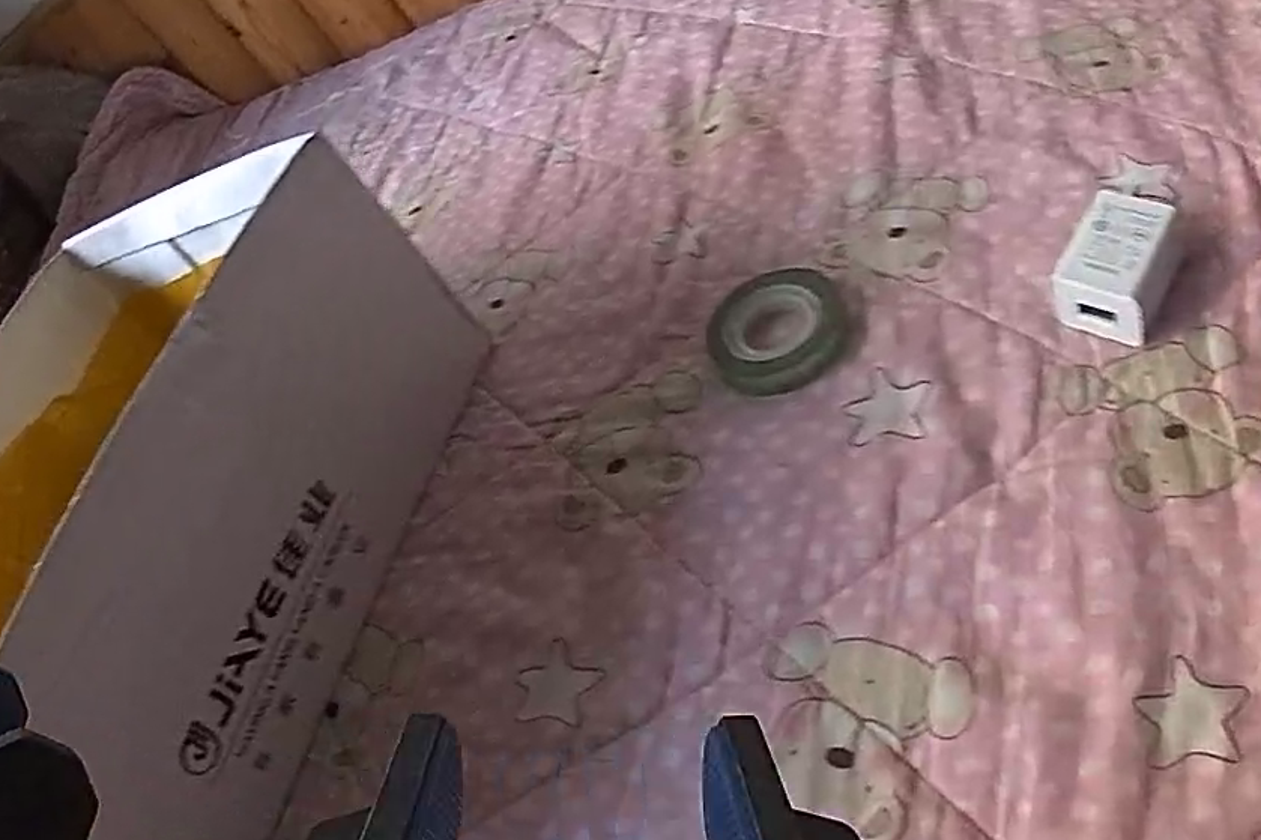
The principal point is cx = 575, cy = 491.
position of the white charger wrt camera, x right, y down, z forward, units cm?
[15.5, -6.8, 22.5]

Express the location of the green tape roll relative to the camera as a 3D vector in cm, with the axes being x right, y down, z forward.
[6.8, -5.7, 29.9]

